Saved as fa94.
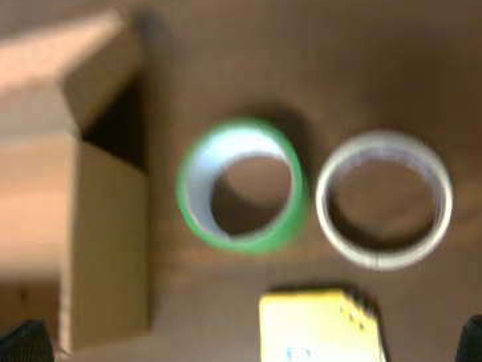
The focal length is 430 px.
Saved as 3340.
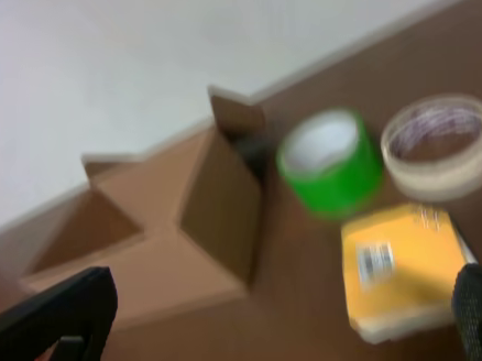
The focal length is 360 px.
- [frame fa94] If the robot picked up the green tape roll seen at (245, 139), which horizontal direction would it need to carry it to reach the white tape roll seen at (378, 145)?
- right
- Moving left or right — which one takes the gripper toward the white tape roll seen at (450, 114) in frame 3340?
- right
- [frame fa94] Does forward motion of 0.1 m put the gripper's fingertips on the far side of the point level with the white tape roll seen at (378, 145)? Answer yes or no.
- no
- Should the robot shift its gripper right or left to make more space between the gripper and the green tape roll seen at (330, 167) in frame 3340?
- left
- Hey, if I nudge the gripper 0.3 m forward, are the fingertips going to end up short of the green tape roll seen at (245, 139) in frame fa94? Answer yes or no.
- no
